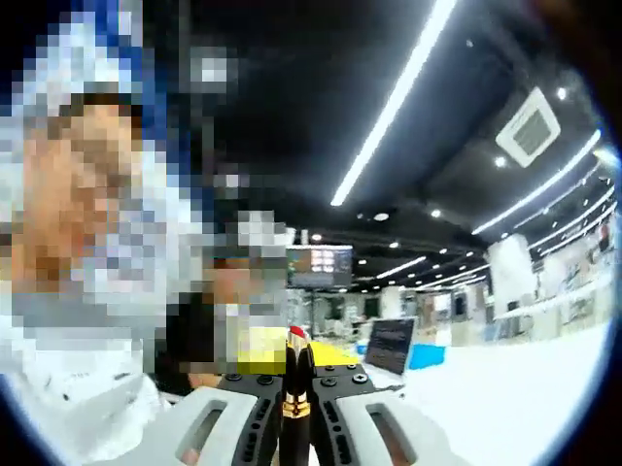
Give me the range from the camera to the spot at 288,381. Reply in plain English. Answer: In this image, the depth of the spot at 288,381 is roughly 82 mm.
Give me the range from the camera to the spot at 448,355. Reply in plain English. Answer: In this image, the depth of the spot at 448,355 is roughly 796 mm.
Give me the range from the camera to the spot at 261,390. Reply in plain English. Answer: In this image, the depth of the spot at 261,390 is roughly 61 mm.
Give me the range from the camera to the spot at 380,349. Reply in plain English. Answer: In this image, the depth of the spot at 380,349 is roughly 759 mm.
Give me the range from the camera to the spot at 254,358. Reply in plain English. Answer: In this image, the depth of the spot at 254,358 is roughly 79 mm.
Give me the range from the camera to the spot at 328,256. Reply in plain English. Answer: In this image, the depth of the spot at 328,256 is roughly 1672 mm.
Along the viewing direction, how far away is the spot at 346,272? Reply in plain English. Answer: Measured from the camera, the spot at 346,272 is 1644 mm away.
